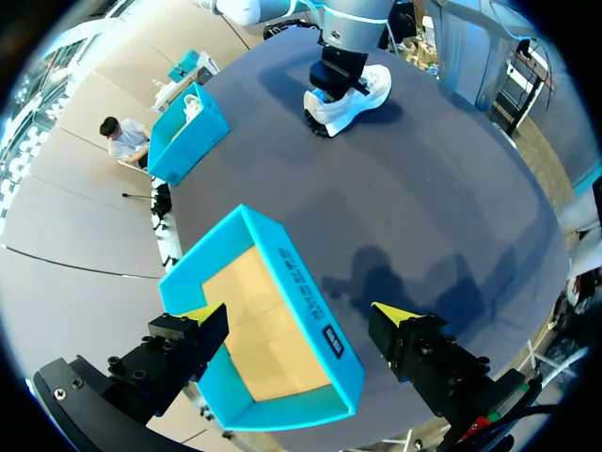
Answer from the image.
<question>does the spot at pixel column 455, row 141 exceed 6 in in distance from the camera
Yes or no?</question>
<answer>Yes</answer>
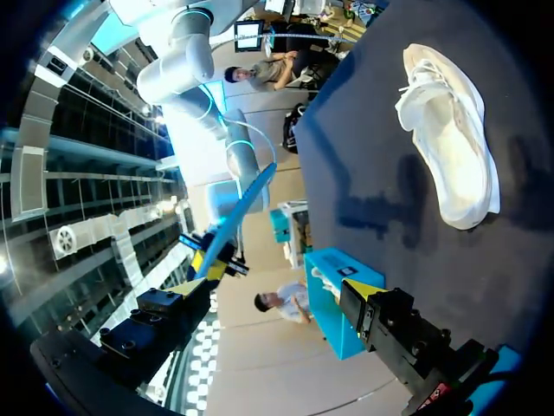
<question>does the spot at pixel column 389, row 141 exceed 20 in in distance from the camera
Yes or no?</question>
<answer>No</answer>
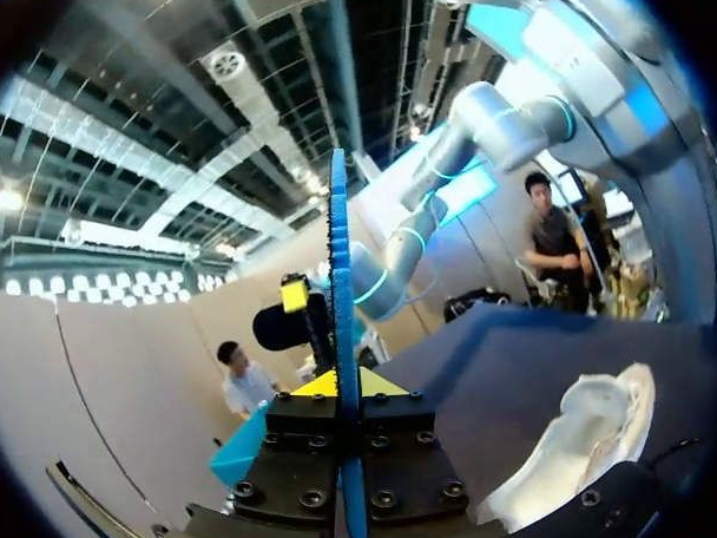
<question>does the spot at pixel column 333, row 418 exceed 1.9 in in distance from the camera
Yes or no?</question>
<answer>Yes</answer>
